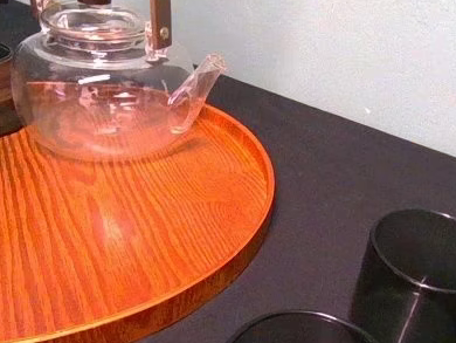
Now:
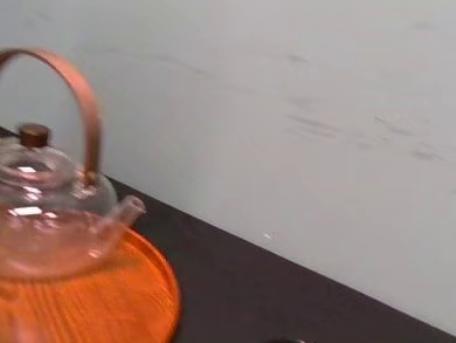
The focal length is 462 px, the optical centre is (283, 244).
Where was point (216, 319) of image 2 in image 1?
[318, 199]
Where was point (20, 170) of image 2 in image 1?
[82, 29]
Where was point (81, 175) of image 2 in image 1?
[151, 32]
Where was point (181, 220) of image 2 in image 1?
[268, 100]
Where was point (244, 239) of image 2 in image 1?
[341, 117]
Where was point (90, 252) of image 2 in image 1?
[170, 127]
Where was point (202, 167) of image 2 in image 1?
[288, 34]
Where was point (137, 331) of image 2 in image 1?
[229, 213]
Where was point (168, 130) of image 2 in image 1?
out of view
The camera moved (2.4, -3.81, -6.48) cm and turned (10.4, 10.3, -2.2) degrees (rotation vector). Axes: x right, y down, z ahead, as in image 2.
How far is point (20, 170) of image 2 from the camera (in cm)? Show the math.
In image 1: (82, 29)
Lens distortion: small
With the camera's turn undone = (82, 29) rotated by (-10.4, -10.3, 2.2) degrees = (0, 100)
Parallax in y = 100 - 170 = -70 px
Pixels from centre = 100 - 244 = -144 px
Depth = (focal length * move down - pixels from centre * move ahead) / parallax = (462 * (-3.81) - (-144) * (-6.48)) / (-70) = (-1760.22 - 933.12) / (-70) = -2693.34 / (-70) = 38.5 cm
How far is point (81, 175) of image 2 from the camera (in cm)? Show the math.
In image 1: (151, 32)
Lens distortion: small
With the camera's turn undone = (151, 32) rotated by (-10.4, -10.3, 2.2) degrees = (74, 110)
Parallax in y = 110 - 175 = -65 px
Pixels from centre = 110 - 244 = -134 px
Depth = (focal length * move down - pixels from centre * move ahead) / parallax = (462 * (-3.81) - (-134) * (-6.48)) / (-65) = (-1760.22 - 868.32) / (-65) = -2628.54 / (-65) = 40.4 cm
